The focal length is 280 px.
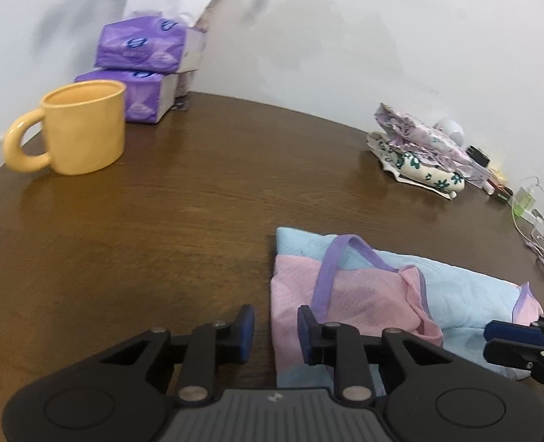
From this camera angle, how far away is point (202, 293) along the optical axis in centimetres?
17.6

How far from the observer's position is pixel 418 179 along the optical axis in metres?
0.431

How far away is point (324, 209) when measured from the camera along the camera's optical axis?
0.295 meters

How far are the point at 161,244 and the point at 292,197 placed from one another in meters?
0.150

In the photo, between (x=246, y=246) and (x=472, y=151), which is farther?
(x=472, y=151)

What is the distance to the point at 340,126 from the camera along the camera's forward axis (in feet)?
1.922

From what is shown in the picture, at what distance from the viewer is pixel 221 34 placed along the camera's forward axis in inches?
18.60

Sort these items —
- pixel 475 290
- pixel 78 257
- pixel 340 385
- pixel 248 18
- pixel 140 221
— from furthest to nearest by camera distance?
pixel 248 18
pixel 475 290
pixel 140 221
pixel 78 257
pixel 340 385

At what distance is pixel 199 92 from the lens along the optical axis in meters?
0.520

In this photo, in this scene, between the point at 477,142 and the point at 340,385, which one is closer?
the point at 340,385

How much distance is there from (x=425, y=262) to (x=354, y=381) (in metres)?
0.234

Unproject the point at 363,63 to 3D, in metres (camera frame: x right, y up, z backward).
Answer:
(0.202, 0.359, -0.530)

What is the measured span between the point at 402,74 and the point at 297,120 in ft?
0.991

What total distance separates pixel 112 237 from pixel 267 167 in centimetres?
19.9

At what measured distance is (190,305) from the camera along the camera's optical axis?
167 mm

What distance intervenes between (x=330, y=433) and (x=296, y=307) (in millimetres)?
134

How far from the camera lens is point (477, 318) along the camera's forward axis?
0.699 feet

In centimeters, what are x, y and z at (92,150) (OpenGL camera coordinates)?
(-17.6, 7.3, -22.6)

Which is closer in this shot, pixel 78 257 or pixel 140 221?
pixel 78 257

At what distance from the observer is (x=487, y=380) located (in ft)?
0.153

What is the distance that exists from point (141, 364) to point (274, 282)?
129 millimetres

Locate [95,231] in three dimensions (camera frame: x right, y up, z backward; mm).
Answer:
(-139, -5, -188)

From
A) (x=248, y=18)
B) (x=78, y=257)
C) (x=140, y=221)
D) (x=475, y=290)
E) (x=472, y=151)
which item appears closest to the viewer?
(x=78, y=257)
